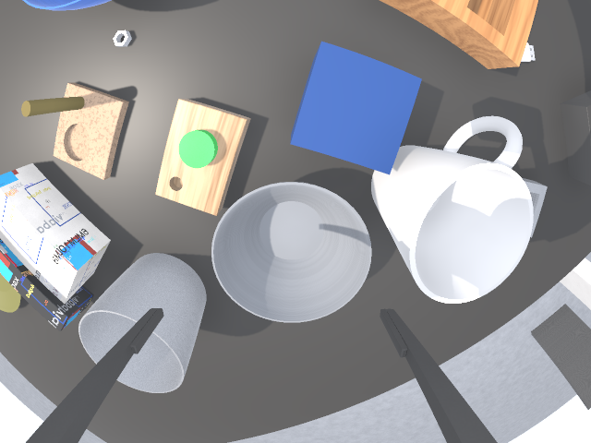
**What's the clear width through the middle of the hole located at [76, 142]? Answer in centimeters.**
3 cm

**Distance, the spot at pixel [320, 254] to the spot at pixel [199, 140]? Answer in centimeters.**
13 cm

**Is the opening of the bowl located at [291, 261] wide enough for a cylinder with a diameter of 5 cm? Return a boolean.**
true

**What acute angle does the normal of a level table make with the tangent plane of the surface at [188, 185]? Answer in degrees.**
90°

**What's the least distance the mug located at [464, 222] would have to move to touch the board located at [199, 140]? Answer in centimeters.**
10 cm

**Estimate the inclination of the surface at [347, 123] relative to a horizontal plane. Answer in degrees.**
0°

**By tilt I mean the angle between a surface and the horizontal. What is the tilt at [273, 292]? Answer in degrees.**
61°

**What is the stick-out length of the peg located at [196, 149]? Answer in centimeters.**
1 cm

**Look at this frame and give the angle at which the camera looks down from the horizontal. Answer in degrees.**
68°

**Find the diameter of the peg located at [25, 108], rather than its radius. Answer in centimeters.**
1 cm

